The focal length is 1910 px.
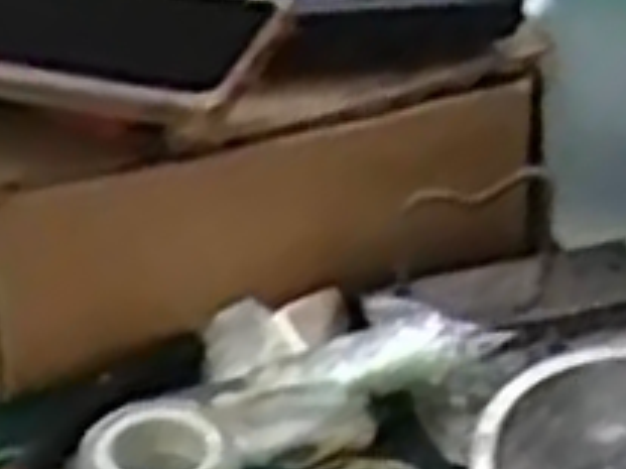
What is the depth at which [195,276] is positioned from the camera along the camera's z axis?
73.6 centimetres

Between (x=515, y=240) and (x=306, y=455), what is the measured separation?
125 millimetres

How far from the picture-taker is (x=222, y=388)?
67.0 cm

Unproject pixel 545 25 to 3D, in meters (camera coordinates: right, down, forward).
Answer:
(0.088, -0.079, 0.725)

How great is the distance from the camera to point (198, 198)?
0.745 meters

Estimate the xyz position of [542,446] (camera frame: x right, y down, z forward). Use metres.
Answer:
(0.075, 0.069, 0.617)

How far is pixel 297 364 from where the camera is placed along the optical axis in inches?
26.34

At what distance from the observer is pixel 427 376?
25.91 inches

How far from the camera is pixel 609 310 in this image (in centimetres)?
70.2

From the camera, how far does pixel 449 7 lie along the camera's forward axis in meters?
0.719

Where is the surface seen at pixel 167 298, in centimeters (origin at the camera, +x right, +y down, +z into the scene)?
(-5.5, 2.5, 74.2)

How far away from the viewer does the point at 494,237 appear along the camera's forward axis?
2.336 ft

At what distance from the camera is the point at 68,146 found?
2.111 ft
